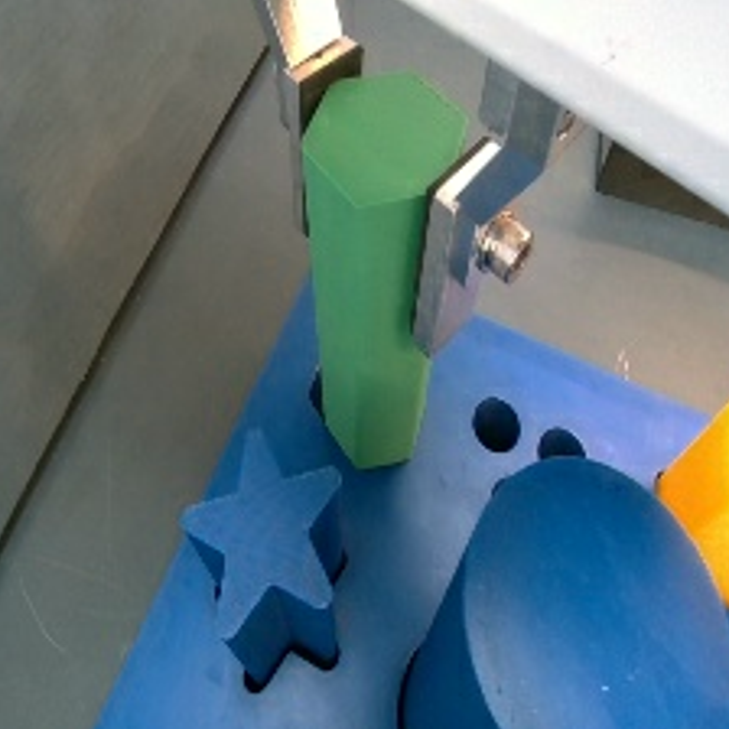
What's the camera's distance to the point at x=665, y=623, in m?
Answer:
Maybe 0.079 m.
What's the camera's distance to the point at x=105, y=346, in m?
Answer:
Maybe 0.277 m.
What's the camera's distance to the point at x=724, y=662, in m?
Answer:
Maybe 0.077 m.
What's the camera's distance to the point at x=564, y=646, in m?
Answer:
Maybe 0.077 m.
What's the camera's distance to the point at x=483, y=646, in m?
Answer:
Maybe 0.077 m.
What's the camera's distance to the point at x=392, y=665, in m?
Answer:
Maybe 0.168 m.
